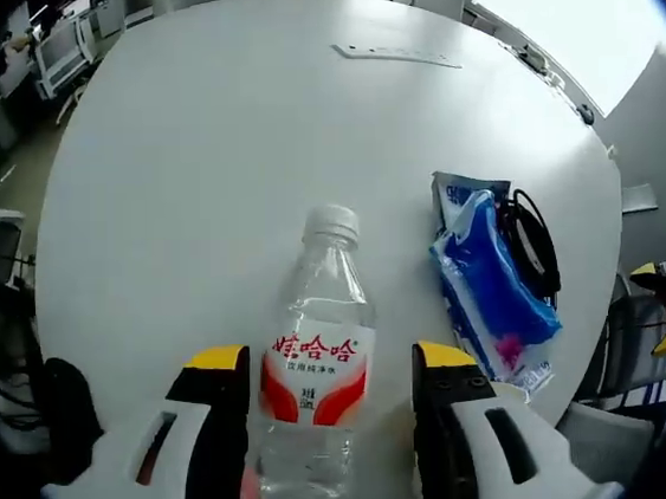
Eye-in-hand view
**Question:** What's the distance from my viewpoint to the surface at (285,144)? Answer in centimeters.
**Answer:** ~20.1 centimeters.

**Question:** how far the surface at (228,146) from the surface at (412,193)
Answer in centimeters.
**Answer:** ~16.6 centimeters.

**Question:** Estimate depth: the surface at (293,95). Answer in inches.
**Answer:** ~9.1 inches.

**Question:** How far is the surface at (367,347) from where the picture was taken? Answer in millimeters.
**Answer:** ~102 millimeters.

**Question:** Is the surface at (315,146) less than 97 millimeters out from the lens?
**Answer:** No.

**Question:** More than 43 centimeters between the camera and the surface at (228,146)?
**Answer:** No.

